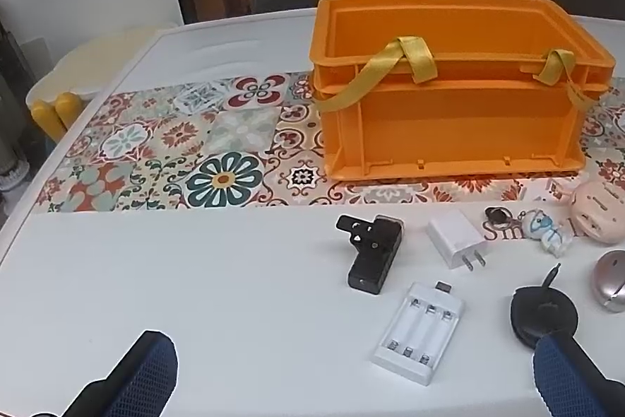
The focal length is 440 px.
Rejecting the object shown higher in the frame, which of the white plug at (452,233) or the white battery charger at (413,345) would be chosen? the white battery charger
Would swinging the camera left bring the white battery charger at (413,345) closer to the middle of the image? no
